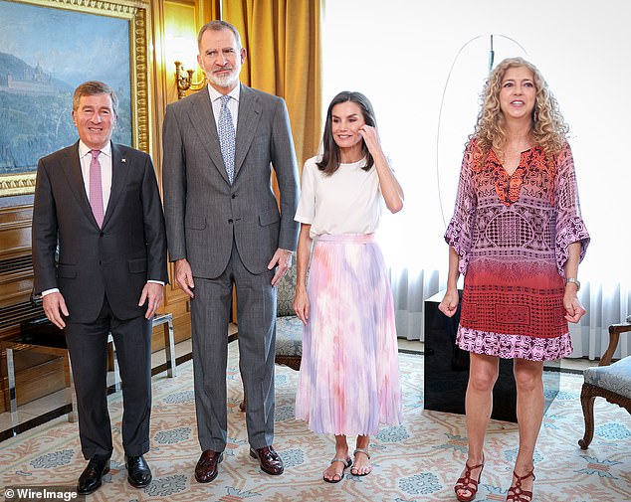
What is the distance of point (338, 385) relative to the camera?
3.15 m

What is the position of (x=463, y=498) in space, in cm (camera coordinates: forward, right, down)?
(303, 58, 97)

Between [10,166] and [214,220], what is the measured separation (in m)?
1.59

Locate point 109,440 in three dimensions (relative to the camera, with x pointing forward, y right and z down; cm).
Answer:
(322, -86, 79)

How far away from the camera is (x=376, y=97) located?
210 inches

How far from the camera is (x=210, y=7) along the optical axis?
5715mm

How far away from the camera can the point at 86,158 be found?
10.0 ft

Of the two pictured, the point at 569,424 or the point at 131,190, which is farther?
the point at 569,424

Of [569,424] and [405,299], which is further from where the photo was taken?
[405,299]

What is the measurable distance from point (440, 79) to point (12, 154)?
2716 millimetres

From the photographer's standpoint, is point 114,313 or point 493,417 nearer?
point 114,313

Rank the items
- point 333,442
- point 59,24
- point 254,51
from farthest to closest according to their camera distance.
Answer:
point 254,51 → point 59,24 → point 333,442

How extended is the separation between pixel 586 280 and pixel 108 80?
3255 millimetres

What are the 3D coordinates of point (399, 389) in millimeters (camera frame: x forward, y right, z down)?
(3232, 351, 578)

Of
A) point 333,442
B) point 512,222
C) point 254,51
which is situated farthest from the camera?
point 254,51

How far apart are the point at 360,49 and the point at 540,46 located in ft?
3.99

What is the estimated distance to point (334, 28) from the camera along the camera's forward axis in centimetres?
540

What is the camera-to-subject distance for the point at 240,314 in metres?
3.25

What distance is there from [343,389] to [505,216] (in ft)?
3.12

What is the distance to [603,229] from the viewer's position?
480 cm

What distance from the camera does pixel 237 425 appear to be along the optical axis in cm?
388

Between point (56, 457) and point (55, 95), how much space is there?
6.65ft

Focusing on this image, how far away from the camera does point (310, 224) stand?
3186mm
